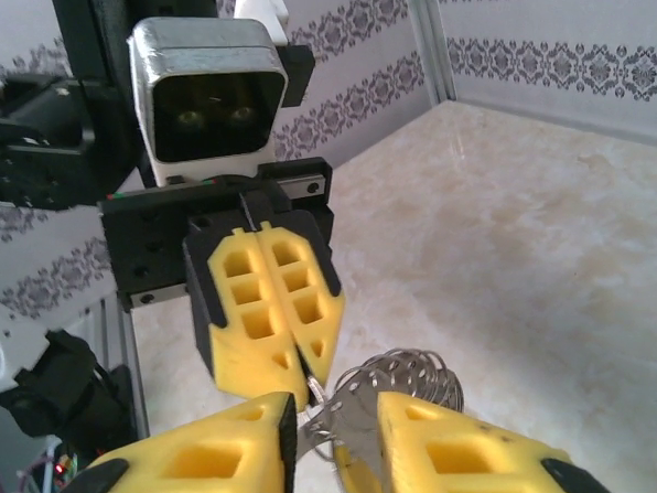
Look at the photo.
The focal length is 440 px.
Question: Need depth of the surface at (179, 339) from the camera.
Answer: 604 mm

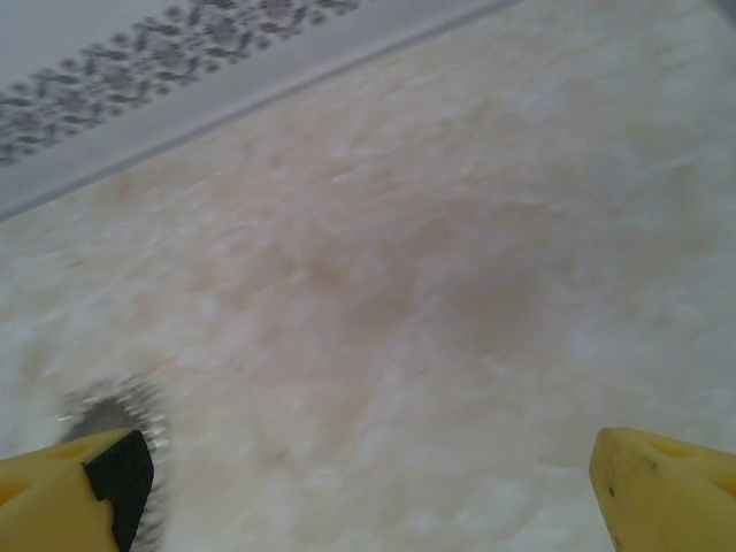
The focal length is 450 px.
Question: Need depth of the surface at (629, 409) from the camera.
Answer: 236 mm

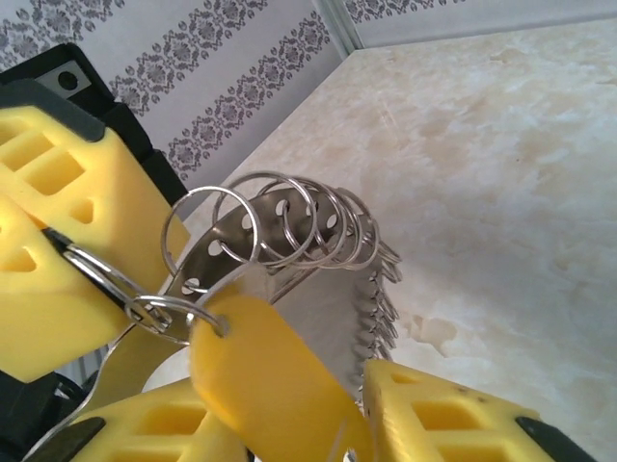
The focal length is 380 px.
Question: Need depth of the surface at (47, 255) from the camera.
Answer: 67 mm

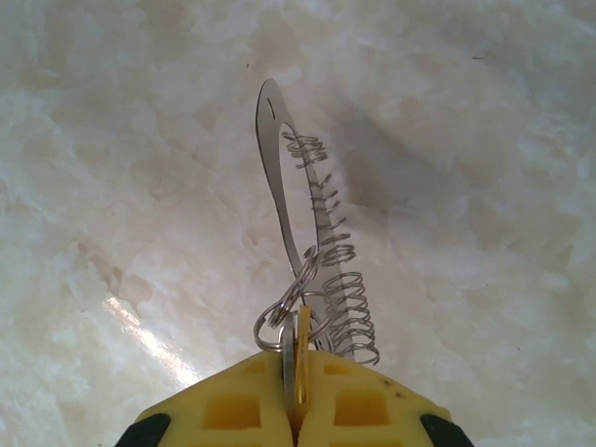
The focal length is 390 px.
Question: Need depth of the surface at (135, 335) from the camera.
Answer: 303 mm

